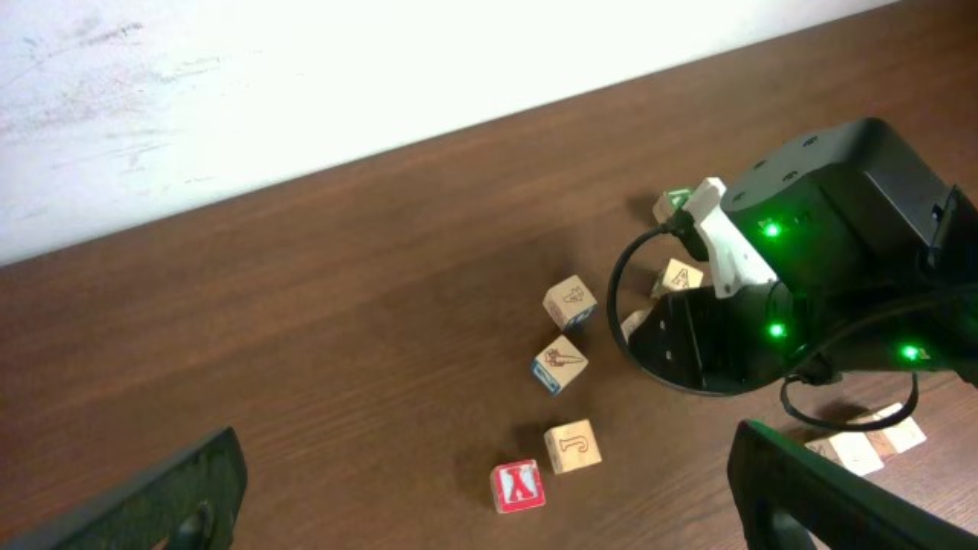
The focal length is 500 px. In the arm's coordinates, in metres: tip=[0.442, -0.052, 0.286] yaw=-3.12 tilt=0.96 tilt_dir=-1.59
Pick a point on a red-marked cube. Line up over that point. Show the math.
Red-marked cube: at (517, 488)
Going straight down, the gripper lands at: (464, 521)
Error right in the picture ≈ 0.035 m
Error up in the picture ≈ 0.020 m
Picture right, in the arm's axes = (cos(yaw), sin(yaw)) = (cos(-3.12), sin(-3.12)) = (-1.000, -0.022)
Picture up, in the arm's axes = (-sin(yaw), cos(yaw)) = (0.022, -1.000)
Move = error right × picture right + error up × picture up = 0.035 × (-1.000, -0.022) + 0.020 × (0.022, -1.000) = (-0.035, -0.021) m
Goal = tip + move = (0.442, -0.052) + (-0.035, -0.021) = (0.407, -0.073) m
Length of the move = √((-0.035)² + (-0.021)²) = 0.041 m
Lined up before moving (within 0.02 m)? 0.041 ≥ 0.02, so no
